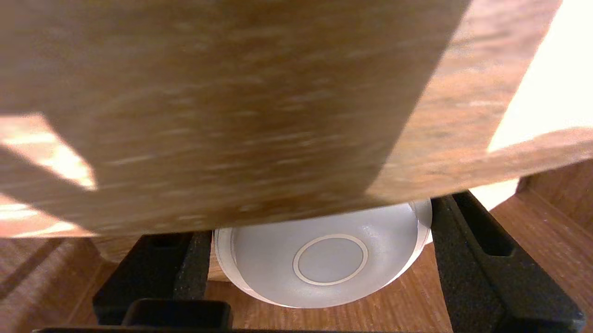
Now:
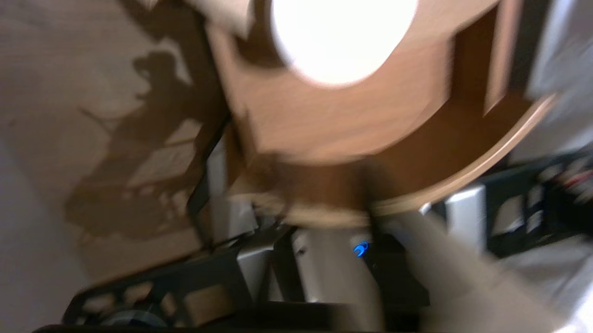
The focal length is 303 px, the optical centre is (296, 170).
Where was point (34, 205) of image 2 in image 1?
out of view
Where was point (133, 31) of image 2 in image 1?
out of view
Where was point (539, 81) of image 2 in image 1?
out of view
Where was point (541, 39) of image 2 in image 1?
out of view
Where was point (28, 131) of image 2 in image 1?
out of view
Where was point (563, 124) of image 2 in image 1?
out of view
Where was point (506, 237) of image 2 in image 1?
out of view
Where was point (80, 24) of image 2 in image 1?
out of view
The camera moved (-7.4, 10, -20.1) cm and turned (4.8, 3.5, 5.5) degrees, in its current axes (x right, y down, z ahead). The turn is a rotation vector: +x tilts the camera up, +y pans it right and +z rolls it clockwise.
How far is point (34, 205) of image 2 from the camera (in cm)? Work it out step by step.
In image 1: out of view, so can't triangulate
Estimated depth ~ 79.5 cm
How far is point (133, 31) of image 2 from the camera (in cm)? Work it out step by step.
In image 1: out of view, so can't triangulate
Estimated depth ~ 70.5 cm
